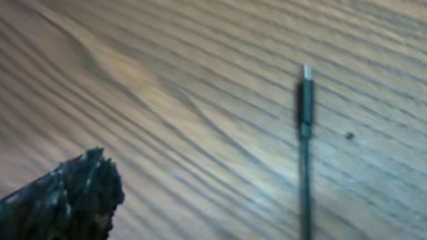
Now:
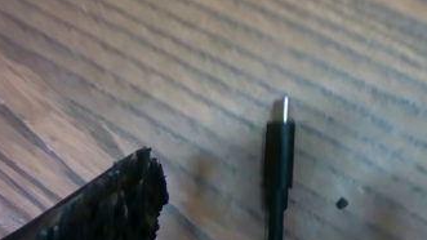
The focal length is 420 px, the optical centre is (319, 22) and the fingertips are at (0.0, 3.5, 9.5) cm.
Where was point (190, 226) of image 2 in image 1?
[246, 153]
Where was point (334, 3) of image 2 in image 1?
[338, 4]
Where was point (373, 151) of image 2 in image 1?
[369, 101]
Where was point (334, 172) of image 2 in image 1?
[343, 116]
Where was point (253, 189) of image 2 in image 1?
[288, 129]
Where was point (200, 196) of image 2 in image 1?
[252, 134]
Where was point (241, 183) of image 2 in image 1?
[280, 125]
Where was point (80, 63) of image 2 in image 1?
[166, 53]
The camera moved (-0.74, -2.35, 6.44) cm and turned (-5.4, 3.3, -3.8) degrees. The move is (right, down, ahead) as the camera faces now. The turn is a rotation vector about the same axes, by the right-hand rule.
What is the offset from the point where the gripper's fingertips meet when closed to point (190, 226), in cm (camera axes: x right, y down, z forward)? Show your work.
Match in image 1: (246, 153)
Lens distortion: small
With the camera's turn undone = (246, 153) rotated by (5.4, -3.3, 3.8) degrees = (216, 106)
Disparity in y = 106 - 226 = -120 px
Pixels from centre = 106 - 22 = 84 px
Depth = (focal length × move down - pixels from centre × move ahead) / disparity = (420 × (-2.35) - 84 × 6.44) / (-120) = (-987 - 540.96) / (-120) = -1527.96 / (-120) = 12.7 cm
Right of the camera = (x - centre x) × depth / focal length = (190 - 319) × 12.7 / 420 = -3.9 cm
Down from the camera = (y - centre y) × depth / focal length = (226 - 22) × 12.7 / 420 = 6.2 cm
From the fingertips = (right, down, depth) - fingertips = (-3.9, 6.2, 12.7) - (0.0, 3.5, 9.5) = (-3.9, 2.7, 3.2) cm
Between the fingers? no
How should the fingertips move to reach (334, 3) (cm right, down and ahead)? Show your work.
Match in image 1: (338, 4)
Lens distortion: small
With the camera's turn undone = (338, 4) rotated by (5.4, -3.3, 3.8) degrees = (316, -35)
Disparity in y = -35 - 3 = -38 px
Pixels from centre = -35 - 22 = -57 px
Depth = (focal length × move down - pixels from centre × move ahead) / disparity = (420 × (-2.35) - (-57) × 6.44) / (-38) = (-987 - (-367.08)) / (-38) = -619.92 / (-38) = 16.3 cm
Right of the camera = (x - centre x) × depth / focal length = (334 - 319) × 16.3 / 420 = 0.6 cm
Down from the camera = (y - centre y) × depth / focal length = (3 - 22) × 16.3 / 420 = -0.7 cm
From the fingertips = (right, down, depth) - fingertips = (0.6, -0.7, 16.3) - (0.0, 3.5, 9.5) = (0.6, -4.2, 6.8) cm
Between the fingers? no
